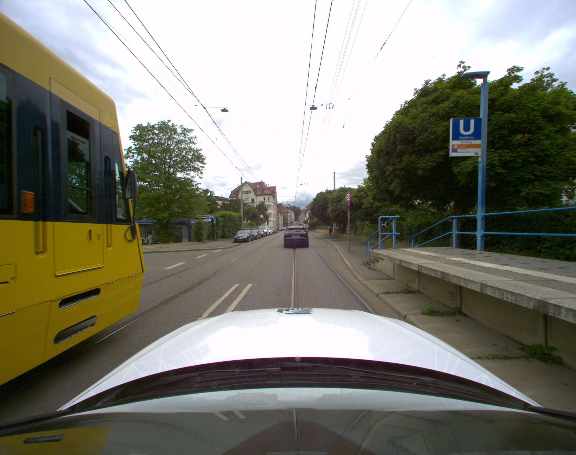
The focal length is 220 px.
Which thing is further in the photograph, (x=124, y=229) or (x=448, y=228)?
(x=448, y=228)

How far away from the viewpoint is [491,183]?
6.52m

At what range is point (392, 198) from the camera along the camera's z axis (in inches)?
412

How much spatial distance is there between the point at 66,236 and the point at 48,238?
0.15 meters

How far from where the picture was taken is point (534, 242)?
22.7 feet

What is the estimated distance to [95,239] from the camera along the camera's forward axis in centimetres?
247

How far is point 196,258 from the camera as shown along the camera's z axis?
454 inches

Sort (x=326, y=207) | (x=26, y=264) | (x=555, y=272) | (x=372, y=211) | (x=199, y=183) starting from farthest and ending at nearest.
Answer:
(x=326, y=207), (x=199, y=183), (x=372, y=211), (x=555, y=272), (x=26, y=264)

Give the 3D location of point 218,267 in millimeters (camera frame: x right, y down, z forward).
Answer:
(-3060, 1683, 8963)

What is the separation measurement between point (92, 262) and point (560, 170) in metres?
10.6

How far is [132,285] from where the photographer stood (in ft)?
10.1

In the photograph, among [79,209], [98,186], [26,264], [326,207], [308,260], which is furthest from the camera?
[326,207]

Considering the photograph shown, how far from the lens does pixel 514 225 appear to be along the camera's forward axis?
24.3ft

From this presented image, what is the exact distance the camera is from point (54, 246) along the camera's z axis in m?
2.02

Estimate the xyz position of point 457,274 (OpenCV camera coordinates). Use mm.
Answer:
(2144, 610, 2792)

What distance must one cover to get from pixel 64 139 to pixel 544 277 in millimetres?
5416

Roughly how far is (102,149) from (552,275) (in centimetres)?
561

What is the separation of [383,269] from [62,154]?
7.21 metres

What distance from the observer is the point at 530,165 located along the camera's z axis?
681 centimetres

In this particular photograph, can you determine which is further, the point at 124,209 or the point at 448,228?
the point at 448,228

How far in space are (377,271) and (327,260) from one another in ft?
11.9

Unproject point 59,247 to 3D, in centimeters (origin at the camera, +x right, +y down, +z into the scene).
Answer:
(-223, 21, 207)

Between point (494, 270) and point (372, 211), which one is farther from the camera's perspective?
point (372, 211)
